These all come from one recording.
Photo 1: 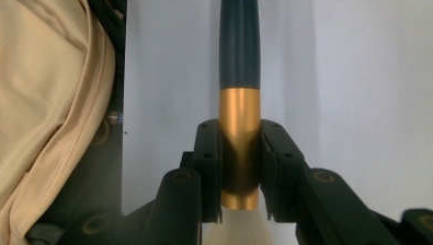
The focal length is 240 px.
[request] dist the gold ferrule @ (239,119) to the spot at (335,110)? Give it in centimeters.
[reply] My estimate is 9 cm.
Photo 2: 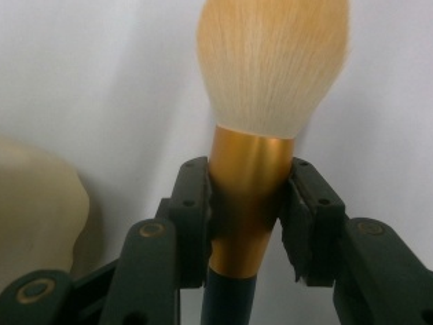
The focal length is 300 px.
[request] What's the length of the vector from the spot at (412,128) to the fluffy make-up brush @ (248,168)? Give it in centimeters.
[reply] roughly 10 cm
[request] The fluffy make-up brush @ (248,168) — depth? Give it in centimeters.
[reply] 8 cm, roughly.
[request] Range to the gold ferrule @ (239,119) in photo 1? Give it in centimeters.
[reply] Around 8 cm.
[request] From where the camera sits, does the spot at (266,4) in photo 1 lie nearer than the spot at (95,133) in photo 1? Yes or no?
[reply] yes
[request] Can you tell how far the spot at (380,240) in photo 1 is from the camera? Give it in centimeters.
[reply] I'd say 4 cm.
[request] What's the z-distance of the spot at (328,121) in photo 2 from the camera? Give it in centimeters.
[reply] Somewhere near 13 cm.
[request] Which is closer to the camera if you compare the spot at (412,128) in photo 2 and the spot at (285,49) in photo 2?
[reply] The spot at (285,49) in photo 2, I think.
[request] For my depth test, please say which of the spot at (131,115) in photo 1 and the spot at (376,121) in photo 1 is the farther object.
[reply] It would be the spot at (131,115) in photo 1.
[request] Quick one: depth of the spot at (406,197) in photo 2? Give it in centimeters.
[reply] It's 13 cm away.
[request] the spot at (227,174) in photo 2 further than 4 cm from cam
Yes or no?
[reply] yes
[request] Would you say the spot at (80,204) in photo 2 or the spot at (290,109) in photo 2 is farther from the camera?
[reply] the spot at (80,204) in photo 2
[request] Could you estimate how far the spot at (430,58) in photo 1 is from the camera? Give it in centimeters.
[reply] Close to 14 cm.
